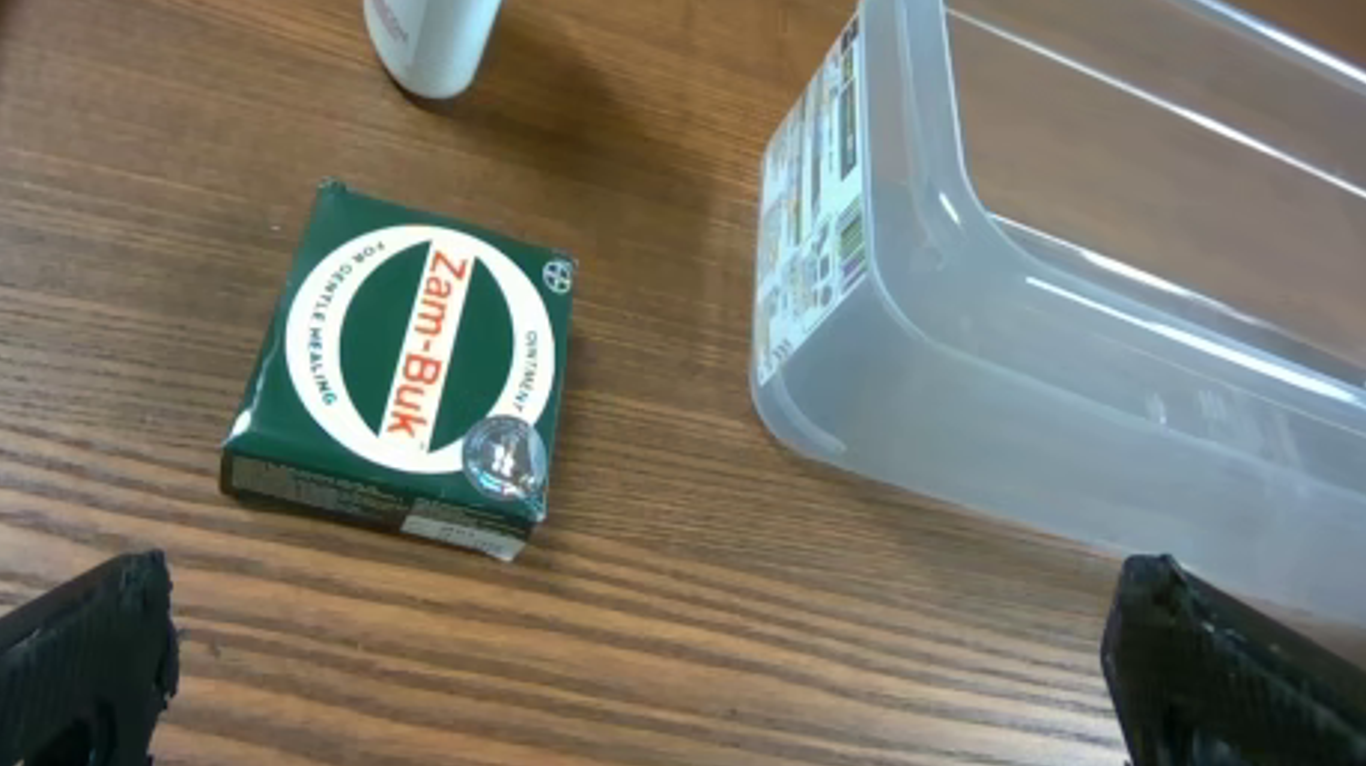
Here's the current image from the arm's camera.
**Question:** Could a parallel gripper set to 1.6 inches close around the green Zam-Buk box seen at [395, 427]? Reply YES or NO.
**Answer:** NO

